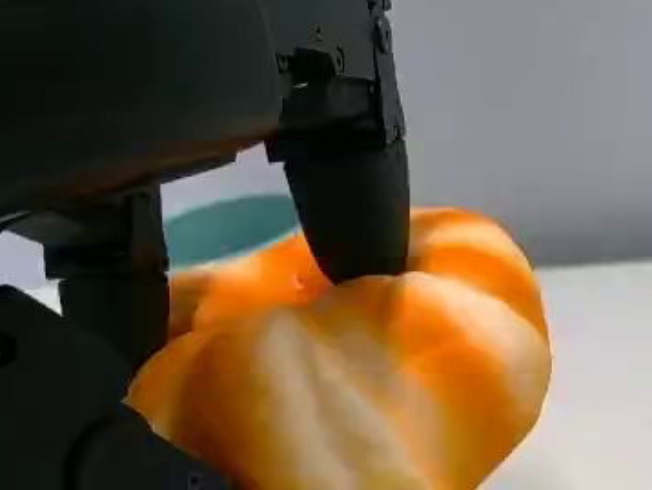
<question>Work out how far the point at (523, 458) is from the camera's viewpoint. I need it in m. A rough figure will do. Number only.</question>
<answer>0.27</answer>
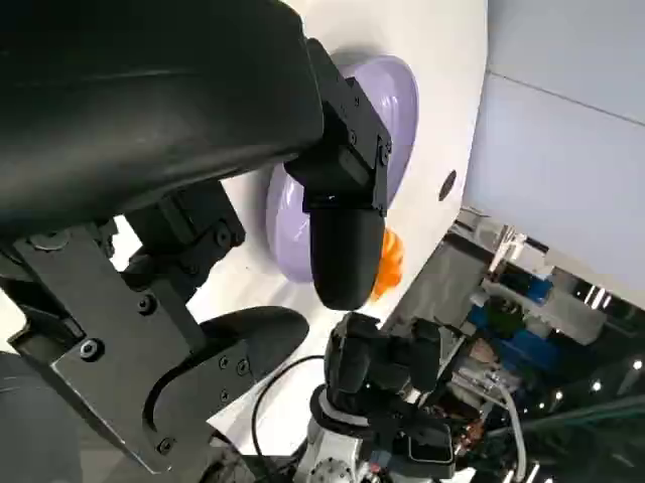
<question>Work out how far the point at (217, 309) is from the camera's viewpoint. I need it in m. A rough figure will do. Number only.</question>
<answer>0.30</answer>
